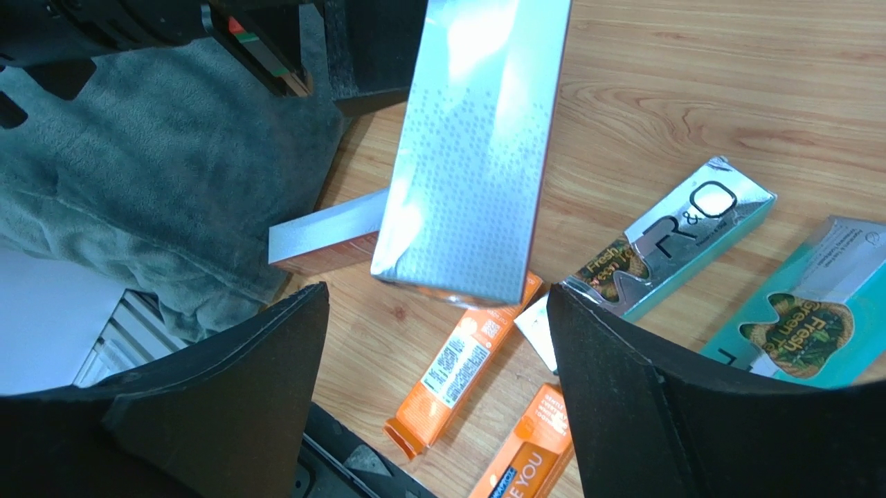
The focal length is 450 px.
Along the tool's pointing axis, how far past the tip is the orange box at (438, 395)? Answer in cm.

5.1 cm.

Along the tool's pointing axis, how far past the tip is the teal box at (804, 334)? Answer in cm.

4.0 cm.

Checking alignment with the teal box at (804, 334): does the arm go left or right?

Right.

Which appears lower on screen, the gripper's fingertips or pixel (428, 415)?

Pixel (428, 415).

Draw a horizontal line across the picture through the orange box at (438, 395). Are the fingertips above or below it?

Above.

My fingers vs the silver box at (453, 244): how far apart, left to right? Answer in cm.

0.5 cm right.

